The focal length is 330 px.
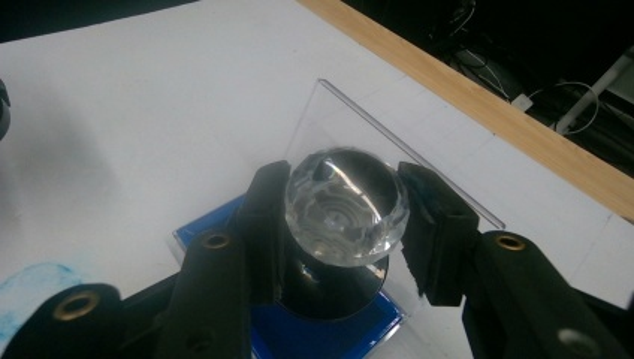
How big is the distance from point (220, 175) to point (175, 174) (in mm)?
36

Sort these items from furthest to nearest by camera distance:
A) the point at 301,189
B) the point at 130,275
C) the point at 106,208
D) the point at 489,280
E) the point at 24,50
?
1. the point at 24,50
2. the point at 106,208
3. the point at 130,275
4. the point at 301,189
5. the point at 489,280

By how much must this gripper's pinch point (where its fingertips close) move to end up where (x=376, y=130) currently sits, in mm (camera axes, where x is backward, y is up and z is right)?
(-207, 54, 50)

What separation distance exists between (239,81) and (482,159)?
0.26 m

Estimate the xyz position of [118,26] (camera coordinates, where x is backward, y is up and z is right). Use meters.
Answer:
(-0.384, 0.182, -0.235)

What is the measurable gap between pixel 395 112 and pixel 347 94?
0.178 ft

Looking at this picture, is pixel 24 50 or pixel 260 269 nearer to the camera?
pixel 260 269

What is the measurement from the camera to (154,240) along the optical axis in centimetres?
22.6

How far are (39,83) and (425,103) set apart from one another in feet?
1.27

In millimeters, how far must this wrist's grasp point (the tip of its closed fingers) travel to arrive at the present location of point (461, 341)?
159

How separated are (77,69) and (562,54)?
1728 mm

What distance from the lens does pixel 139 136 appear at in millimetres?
283

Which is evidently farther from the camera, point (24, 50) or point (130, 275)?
point (24, 50)

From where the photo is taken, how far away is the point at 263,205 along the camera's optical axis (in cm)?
8.0

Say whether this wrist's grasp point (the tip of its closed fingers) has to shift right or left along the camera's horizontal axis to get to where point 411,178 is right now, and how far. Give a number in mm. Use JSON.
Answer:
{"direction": "right", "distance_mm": 19}

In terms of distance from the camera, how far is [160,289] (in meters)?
0.07

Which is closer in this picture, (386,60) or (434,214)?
(434,214)

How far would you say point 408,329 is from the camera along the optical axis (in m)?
0.21

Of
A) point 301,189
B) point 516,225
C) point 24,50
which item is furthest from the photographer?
point 24,50

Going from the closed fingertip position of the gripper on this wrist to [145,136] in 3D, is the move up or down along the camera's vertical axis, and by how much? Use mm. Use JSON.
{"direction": "up", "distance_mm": 44}

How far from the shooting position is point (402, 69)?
0.42m

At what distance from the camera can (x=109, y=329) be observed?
0.178 ft

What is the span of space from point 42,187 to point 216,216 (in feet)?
0.45

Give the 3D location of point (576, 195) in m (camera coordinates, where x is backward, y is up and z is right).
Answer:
(-0.296, -0.015, 0.239)

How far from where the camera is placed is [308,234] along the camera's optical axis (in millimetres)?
86

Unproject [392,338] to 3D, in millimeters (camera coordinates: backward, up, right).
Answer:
(-204, -100, 48)

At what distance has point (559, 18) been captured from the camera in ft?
4.45
